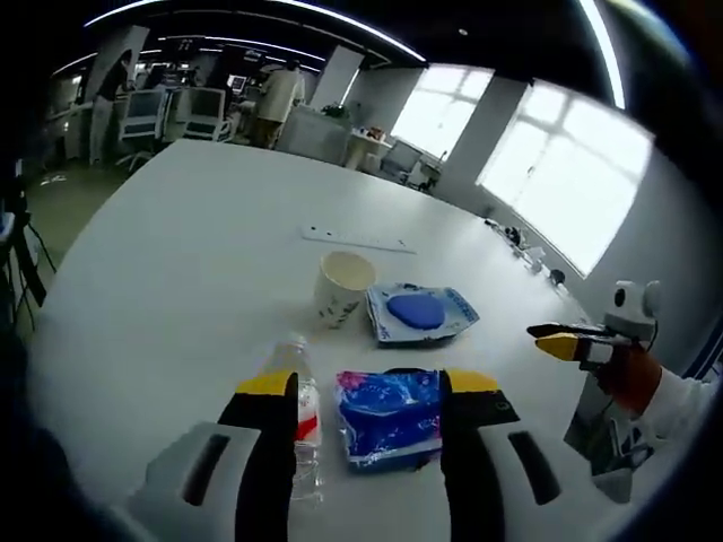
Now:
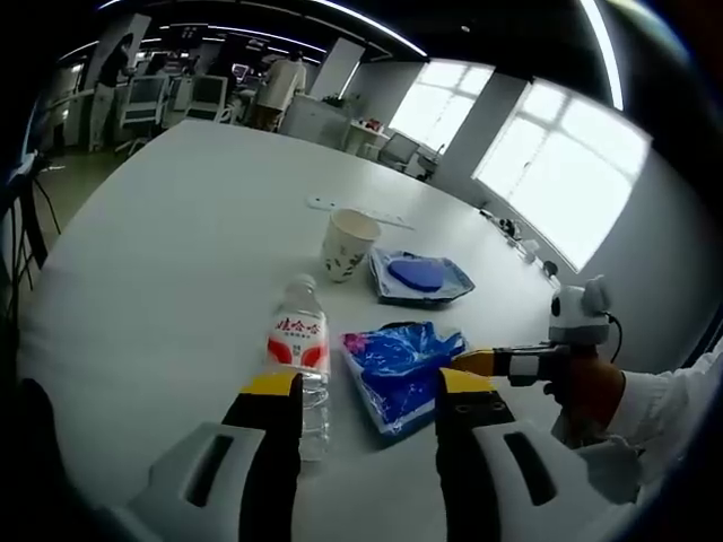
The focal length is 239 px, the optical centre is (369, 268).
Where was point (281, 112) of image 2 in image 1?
[281, 124]
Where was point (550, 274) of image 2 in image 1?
[557, 283]
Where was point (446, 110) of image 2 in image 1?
[447, 115]
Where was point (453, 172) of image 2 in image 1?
[456, 179]
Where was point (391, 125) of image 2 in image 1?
[393, 133]
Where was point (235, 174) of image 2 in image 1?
[227, 204]
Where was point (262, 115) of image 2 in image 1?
[262, 128]
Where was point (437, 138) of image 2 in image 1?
[439, 145]
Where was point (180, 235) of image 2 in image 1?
[169, 282]
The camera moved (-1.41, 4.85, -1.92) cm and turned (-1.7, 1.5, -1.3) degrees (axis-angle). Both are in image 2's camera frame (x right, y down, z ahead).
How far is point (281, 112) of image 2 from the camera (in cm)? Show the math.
Same point in image 1: (281, 124)
Lens distortion: too large to triangulate
Estimated depth ~ 205.5 cm
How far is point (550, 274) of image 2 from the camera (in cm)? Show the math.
Same point in image 1: (557, 283)
Lens distortion: too large to triangulate
Estimated depth ~ 130.3 cm
